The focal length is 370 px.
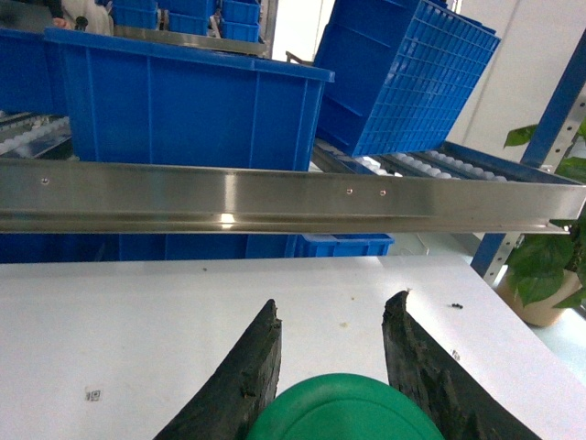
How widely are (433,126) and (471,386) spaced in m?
0.996

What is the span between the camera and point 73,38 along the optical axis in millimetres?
410

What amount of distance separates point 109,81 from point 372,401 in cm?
49.1

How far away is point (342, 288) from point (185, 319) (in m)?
0.252

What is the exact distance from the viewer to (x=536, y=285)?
1435 millimetres

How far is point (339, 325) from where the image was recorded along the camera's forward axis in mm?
530

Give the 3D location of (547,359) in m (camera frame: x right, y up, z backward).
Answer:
(0.368, -0.202, -0.532)

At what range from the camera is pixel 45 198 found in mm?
459

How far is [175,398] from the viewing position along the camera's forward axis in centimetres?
39.8

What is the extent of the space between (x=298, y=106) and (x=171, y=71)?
17.1 cm

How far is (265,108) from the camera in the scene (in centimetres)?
50.2

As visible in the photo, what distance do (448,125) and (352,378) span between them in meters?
1.055

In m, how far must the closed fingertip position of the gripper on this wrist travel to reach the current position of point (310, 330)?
0.432

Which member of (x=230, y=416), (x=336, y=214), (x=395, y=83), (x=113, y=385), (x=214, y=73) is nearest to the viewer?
(x=230, y=416)

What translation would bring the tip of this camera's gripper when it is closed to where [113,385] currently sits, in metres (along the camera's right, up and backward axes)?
(-0.212, -0.156, -0.298)

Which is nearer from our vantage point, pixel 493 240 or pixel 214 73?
pixel 214 73

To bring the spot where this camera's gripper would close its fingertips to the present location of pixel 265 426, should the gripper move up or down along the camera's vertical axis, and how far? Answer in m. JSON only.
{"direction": "down", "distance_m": 0.018}

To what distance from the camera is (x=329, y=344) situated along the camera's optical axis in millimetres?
497

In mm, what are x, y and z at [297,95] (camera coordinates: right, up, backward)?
(-1, 177, -503)

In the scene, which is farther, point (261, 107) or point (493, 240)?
point (493, 240)

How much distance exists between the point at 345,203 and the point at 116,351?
0.372m

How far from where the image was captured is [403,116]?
2.740 ft

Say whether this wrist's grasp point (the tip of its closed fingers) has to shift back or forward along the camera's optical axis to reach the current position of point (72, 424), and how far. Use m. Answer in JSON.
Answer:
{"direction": "forward", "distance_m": 0.259}

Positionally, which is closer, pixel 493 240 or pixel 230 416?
pixel 230 416

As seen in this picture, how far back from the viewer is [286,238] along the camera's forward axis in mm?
936

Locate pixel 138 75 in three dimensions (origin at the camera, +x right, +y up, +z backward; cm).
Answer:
(-19.5, 18.2, -44.6)

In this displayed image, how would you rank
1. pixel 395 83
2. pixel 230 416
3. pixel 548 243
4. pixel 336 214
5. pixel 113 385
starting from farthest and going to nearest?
1. pixel 548 243
2. pixel 395 83
3. pixel 336 214
4. pixel 113 385
5. pixel 230 416
